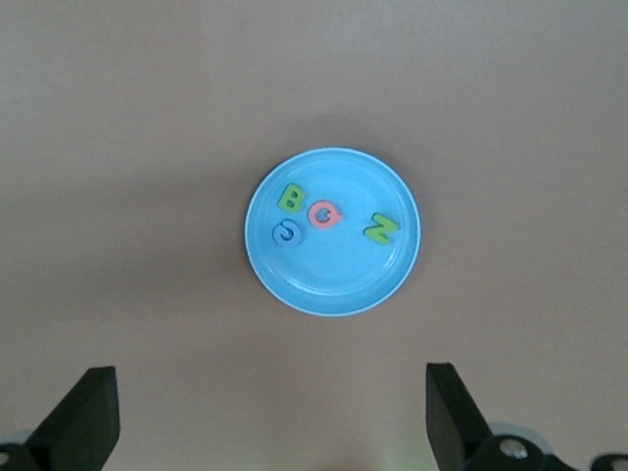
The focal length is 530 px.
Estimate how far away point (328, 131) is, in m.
0.592
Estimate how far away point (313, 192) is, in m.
0.601
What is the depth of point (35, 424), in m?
0.671
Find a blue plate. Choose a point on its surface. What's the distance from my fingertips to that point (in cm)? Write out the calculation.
Where the fingertips would meet: at (271, 374), depth ≈ 16.4 cm
Blue plate: at (337, 288), depth ≈ 62.1 cm
Forward = object depth − fingertip depth = 62.1 − 16.4 = 45.7 cm
Right of the fingertips ≈ 4.8 cm
Down from the fingertips ≈ 6.5 cm
Distance = √(forward² + right² + down²) = √(45.7² + 4.8² + 6.5²) = 46.4 cm
